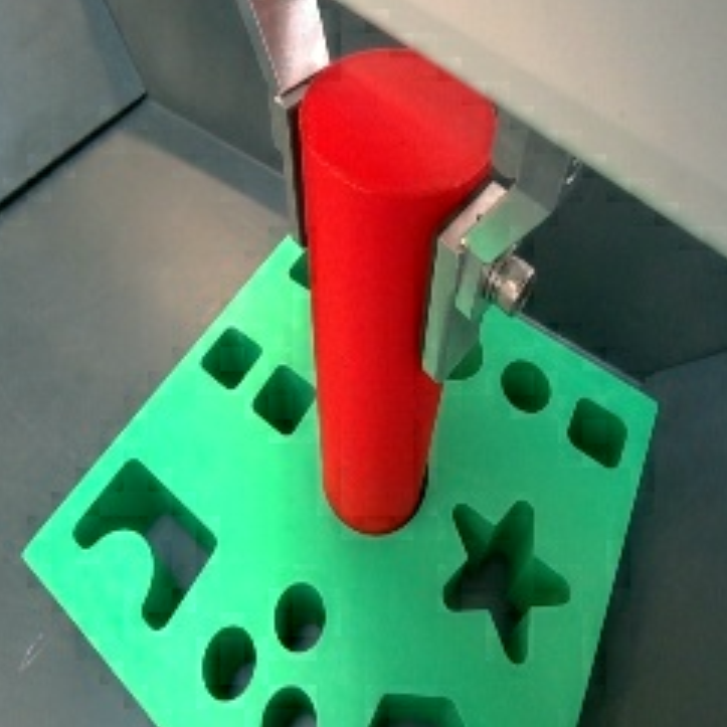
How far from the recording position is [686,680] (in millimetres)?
195

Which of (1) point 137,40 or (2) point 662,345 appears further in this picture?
(1) point 137,40

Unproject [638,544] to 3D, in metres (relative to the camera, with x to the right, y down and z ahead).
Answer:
(0.144, 0.071, 0.246)

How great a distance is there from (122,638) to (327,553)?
3.56 inches

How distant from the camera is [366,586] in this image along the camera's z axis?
0.677 ft

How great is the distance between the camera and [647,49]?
0.202 feet

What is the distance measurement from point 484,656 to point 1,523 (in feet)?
0.900

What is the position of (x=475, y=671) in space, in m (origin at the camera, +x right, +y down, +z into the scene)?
(0.046, 0.095, 0.191)

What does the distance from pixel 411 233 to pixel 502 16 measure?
1.83 inches

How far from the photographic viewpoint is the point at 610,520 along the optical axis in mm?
222

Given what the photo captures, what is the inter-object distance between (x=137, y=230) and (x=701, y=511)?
0.411 m

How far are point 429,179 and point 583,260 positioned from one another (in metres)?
0.230

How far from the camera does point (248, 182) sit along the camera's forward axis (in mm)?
417

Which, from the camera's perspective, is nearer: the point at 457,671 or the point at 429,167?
the point at 429,167

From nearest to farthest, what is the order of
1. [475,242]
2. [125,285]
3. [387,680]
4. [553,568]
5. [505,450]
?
[475,242] → [387,680] → [553,568] → [505,450] → [125,285]

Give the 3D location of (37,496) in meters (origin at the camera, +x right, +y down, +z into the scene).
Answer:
(-0.196, 0.060, 0.278)

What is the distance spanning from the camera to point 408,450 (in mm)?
178

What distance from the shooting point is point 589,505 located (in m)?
0.225

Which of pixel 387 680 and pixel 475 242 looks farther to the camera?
pixel 387 680

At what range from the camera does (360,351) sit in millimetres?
142

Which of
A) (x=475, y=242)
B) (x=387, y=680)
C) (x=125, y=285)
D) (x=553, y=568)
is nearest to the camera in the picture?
(x=475, y=242)

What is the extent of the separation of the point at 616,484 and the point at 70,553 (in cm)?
26.0

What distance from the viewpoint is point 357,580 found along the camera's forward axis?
0.681 feet
